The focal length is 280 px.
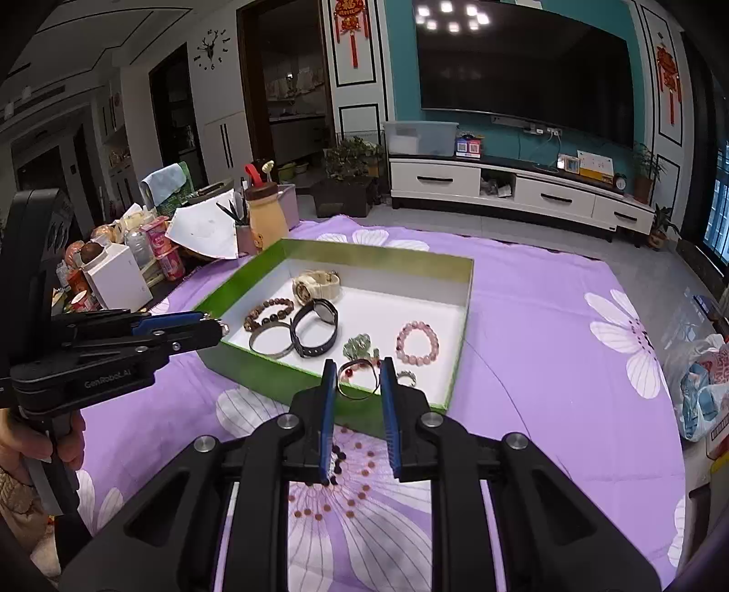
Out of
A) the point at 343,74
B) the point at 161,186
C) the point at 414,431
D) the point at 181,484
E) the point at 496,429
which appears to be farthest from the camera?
the point at 343,74

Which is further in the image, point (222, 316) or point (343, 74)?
point (343, 74)

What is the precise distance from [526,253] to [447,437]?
50.5 centimetres

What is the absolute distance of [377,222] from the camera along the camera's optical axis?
1769mm

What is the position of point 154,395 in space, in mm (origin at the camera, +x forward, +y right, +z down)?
(262, -255, 122)

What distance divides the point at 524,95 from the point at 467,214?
1008mm

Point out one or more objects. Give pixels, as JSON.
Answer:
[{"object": "thin metal ring", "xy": [359, 379]}]

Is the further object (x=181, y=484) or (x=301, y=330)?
(x=301, y=330)

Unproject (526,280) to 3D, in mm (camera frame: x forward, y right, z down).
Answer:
(390, 263, -25)

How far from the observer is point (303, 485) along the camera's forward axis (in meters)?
0.188

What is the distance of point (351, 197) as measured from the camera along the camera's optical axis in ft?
5.888

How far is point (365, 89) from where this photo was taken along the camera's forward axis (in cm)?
169.3

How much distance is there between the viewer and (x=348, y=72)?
1630mm

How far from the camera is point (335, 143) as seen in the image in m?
2.045

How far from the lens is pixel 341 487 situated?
0.187m

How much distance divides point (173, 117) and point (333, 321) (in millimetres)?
4394

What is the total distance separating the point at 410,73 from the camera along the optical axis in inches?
59.86

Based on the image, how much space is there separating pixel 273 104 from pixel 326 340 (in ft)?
13.196
